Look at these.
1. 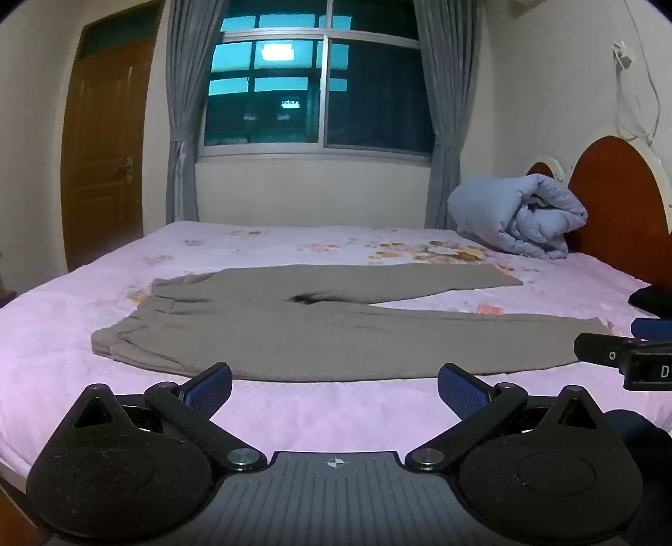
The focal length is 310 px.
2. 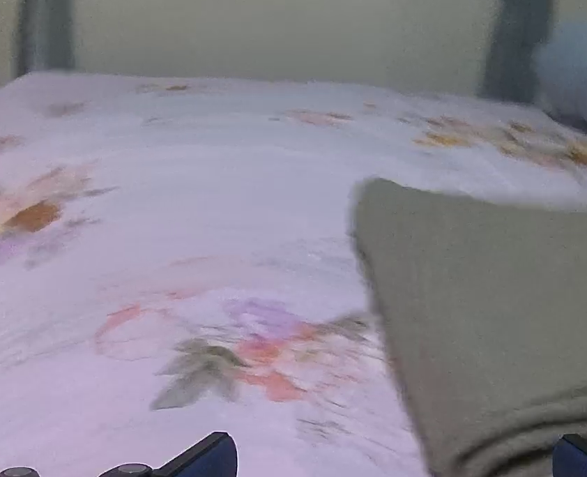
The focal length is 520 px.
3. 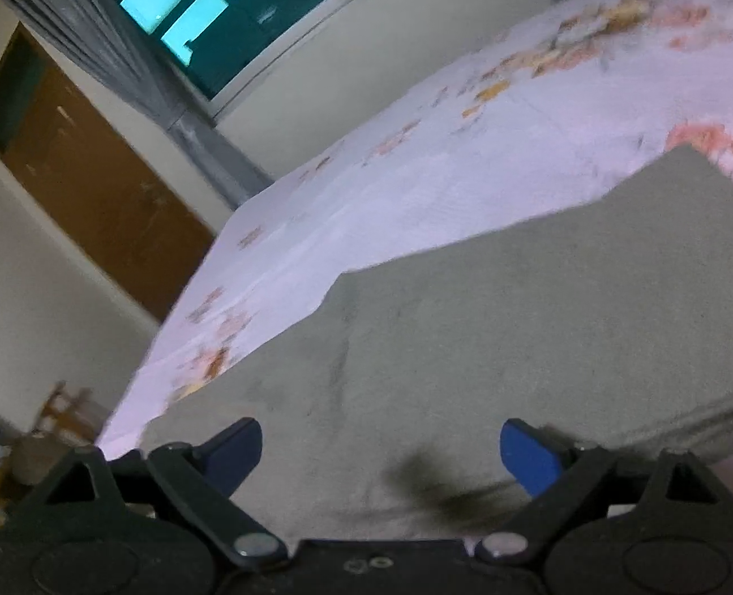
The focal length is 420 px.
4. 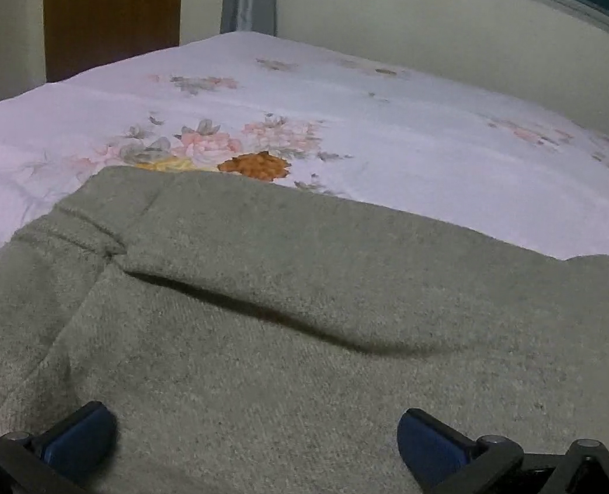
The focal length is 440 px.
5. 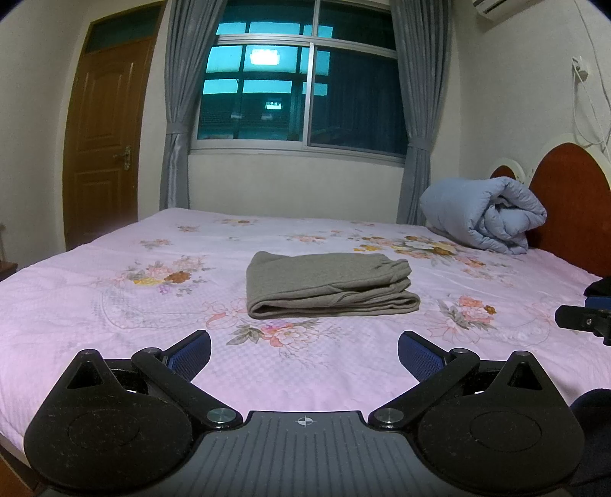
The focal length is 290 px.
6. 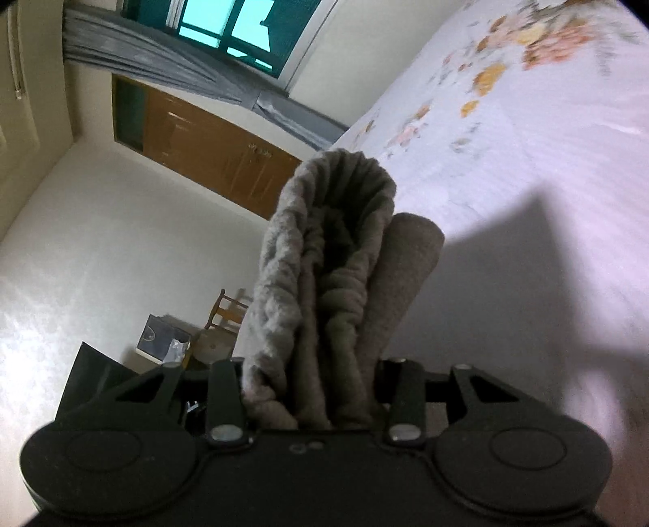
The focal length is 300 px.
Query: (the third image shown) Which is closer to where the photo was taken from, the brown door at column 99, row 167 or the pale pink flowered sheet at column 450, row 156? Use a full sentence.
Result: Of the brown door at column 99, row 167 and the pale pink flowered sheet at column 450, row 156, the one in front from the camera's view is the pale pink flowered sheet.
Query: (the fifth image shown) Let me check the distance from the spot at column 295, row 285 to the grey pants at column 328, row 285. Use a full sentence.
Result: The spot at column 295, row 285 and the grey pants at column 328, row 285 sit about 5.2cm from each other.
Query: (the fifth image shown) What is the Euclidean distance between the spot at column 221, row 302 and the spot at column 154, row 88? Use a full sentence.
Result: From the spot at column 221, row 302 to the spot at column 154, row 88 it is 204.6cm.
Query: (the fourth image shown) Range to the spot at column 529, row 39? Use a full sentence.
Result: The distance between the lens and the spot at column 529, row 39 is 138.6cm.
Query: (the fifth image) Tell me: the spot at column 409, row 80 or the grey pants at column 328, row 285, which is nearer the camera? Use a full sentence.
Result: Comparing how far the spot at column 409, row 80 and the grey pants at column 328, row 285 are from the camera, the nearer is the grey pants at column 328, row 285.
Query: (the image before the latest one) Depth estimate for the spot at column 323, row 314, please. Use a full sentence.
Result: Measured from the camera, the spot at column 323, row 314 is 43.8cm away.
